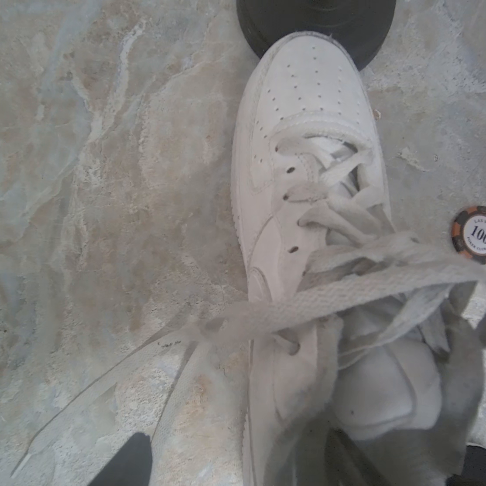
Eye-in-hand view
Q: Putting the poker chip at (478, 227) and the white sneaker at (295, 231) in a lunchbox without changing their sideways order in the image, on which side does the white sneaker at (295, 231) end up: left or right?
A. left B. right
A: A. left
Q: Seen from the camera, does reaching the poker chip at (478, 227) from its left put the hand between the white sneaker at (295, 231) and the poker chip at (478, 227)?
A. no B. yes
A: B. yes
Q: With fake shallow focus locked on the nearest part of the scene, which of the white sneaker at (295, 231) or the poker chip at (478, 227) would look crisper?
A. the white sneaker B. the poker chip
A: A. the white sneaker
